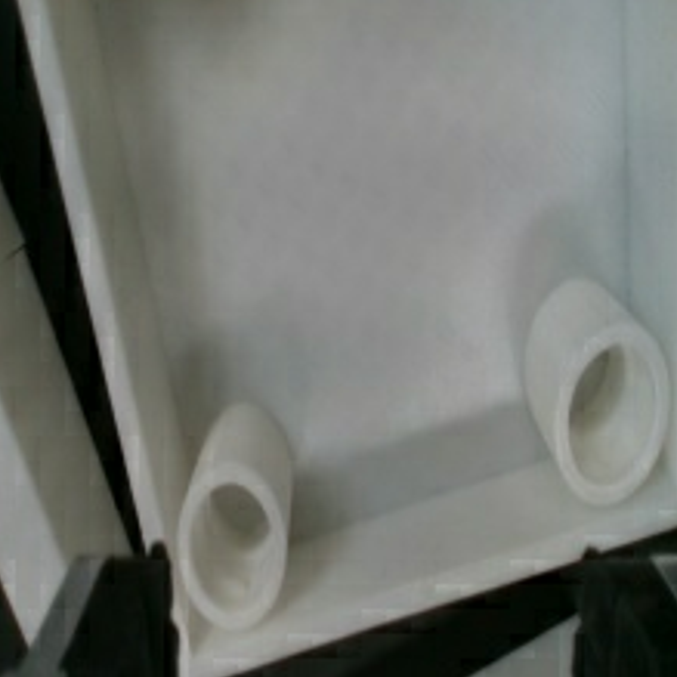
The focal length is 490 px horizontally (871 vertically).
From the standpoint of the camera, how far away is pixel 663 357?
0.445ft

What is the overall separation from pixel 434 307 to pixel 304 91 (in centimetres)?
5.7

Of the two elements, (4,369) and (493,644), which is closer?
(4,369)

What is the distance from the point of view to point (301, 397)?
0.17 m

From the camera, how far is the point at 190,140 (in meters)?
0.15

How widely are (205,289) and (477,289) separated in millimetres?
88

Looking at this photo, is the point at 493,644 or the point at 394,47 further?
the point at 493,644

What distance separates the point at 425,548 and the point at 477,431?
0.03 meters

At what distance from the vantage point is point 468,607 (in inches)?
7.29

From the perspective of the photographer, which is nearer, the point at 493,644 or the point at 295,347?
the point at 295,347

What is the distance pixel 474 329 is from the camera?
162 millimetres

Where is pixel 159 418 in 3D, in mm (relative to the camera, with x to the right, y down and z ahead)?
(-55, 14, 150)

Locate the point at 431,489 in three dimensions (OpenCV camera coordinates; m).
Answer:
(0.033, 0.030, 0.173)

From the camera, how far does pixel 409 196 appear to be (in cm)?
15.2

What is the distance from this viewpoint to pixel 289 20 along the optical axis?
14.2 centimetres

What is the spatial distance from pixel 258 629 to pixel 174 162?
0.08 meters

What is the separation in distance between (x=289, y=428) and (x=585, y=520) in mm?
94

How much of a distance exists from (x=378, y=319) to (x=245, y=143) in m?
0.05

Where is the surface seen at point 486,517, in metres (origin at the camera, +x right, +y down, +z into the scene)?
(0.048, 0.033, 0.158)

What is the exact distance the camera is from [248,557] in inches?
6.31

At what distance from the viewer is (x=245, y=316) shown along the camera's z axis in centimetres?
16.0
